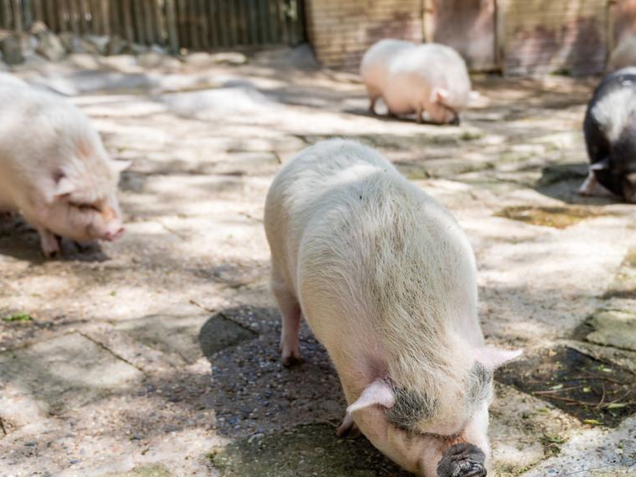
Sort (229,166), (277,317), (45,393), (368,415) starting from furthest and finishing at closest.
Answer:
(229,166) > (277,317) > (45,393) > (368,415)

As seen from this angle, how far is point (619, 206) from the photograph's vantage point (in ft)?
19.8

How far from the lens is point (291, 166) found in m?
3.59

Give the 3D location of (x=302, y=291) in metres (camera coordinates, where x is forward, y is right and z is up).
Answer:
(2.95, -0.06, -0.21)

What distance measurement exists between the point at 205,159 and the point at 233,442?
4676 millimetres

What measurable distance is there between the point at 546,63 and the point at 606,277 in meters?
10.7

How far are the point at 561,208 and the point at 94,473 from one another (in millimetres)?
4467

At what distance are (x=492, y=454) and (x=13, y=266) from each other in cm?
349

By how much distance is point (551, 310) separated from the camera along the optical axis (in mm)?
4126

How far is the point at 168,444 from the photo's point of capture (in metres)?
3.11

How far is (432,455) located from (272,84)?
954 cm

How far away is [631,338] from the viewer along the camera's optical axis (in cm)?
371

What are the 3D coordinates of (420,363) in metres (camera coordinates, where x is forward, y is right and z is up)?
(2.47, 0.35, -0.43)

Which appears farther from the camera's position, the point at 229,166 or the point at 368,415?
the point at 229,166

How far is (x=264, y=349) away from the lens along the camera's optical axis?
154 inches

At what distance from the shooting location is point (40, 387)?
3534mm

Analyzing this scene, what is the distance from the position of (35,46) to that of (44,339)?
9.30 meters

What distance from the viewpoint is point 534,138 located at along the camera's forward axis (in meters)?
8.61

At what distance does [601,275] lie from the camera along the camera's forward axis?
4587 mm

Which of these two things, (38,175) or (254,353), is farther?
(38,175)

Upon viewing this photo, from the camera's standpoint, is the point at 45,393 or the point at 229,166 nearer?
the point at 45,393

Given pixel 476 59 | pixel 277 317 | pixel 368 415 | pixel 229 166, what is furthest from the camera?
pixel 476 59

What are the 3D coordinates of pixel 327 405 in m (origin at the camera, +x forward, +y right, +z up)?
(3.35, 0.05, -0.76)
